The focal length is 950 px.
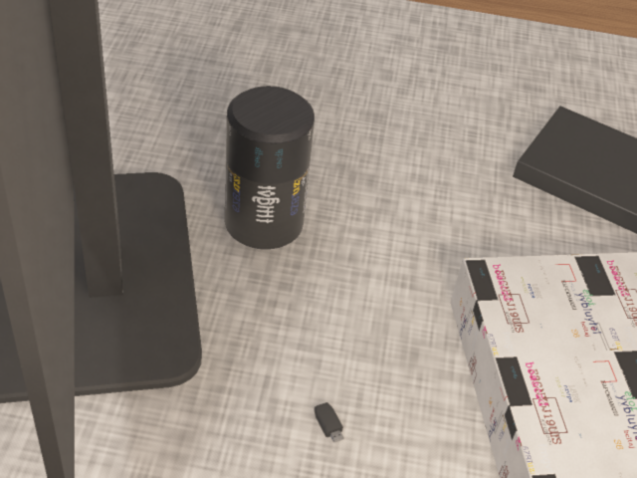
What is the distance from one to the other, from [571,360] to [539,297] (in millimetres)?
58

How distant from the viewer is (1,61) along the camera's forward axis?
0.328 meters

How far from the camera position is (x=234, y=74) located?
940 millimetres

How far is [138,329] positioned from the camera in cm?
70.1

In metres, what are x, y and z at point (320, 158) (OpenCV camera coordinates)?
(0.002, -0.073, 0.864)

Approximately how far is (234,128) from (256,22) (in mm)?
338

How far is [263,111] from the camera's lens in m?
0.711

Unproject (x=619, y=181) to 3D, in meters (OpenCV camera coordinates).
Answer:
(0.267, -0.051, 0.846)

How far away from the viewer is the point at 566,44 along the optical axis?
40.43 inches

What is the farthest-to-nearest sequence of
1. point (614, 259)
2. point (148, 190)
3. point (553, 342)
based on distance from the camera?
point (148, 190)
point (614, 259)
point (553, 342)

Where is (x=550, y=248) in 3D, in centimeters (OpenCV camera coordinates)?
(19.7, 0.8, 81.0)

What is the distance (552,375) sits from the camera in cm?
65.0

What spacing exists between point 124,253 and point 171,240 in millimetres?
39

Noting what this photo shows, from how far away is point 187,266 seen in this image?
0.747m

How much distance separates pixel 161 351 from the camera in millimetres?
689

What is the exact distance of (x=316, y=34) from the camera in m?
0.999

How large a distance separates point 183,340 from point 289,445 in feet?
0.368

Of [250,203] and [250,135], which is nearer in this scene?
[250,135]

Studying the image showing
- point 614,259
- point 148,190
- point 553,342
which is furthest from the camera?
point 148,190

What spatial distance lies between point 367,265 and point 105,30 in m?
0.398

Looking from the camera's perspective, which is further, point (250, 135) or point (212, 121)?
point (212, 121)

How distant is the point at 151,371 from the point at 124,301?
0.227 ft

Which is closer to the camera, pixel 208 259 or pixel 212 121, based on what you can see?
pixel 208 259
